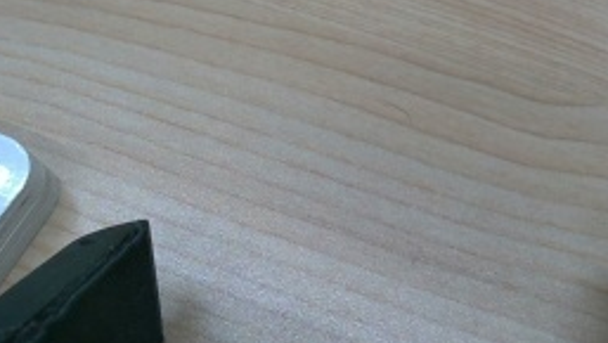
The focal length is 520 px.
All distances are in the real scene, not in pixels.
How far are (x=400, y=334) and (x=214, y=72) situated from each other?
7.8 centimetres

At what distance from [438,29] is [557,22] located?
3.2cm

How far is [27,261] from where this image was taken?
0.358 feet

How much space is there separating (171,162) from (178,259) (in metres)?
0.02

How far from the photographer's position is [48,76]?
0.443 ft

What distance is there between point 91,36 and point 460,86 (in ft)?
0.31

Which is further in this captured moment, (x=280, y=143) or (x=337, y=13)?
(x=337, y=13)

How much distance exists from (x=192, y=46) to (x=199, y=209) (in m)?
0.05

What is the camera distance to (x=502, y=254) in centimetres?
10.1

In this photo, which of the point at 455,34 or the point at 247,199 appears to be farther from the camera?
the point at 455,34

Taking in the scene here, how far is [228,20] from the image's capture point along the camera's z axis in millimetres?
141

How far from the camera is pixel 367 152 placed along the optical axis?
0.12 meters

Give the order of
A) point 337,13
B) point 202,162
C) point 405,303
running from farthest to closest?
point 337,13 → point 202,162 → point 405,303

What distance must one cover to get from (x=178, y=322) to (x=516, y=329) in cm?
6.5

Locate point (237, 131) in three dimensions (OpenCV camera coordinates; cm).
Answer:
(-1.5, -0.9, 12.2)

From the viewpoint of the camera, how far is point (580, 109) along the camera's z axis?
0.12m

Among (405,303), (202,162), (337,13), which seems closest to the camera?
(405,303)

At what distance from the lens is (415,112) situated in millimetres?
121

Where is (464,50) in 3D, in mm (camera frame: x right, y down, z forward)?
(41, -31, 130)

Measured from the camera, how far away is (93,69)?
0.14 metres

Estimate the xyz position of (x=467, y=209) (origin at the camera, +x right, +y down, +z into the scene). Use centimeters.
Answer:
(3.5, 0.8, 10.7)

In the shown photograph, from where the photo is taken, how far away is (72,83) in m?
0.13

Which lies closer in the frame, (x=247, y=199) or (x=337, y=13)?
(x=247, y=199)
